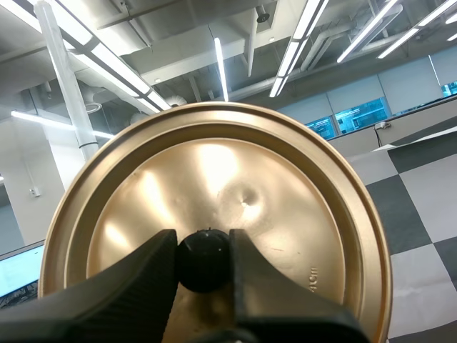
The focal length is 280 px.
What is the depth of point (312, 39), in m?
4.473
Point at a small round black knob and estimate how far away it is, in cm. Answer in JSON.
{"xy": [202, 262], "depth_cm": 11.8}
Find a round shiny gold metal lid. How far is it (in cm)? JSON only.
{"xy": [223, 166], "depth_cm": 15.7}
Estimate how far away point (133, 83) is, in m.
2.974
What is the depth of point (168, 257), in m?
0.113
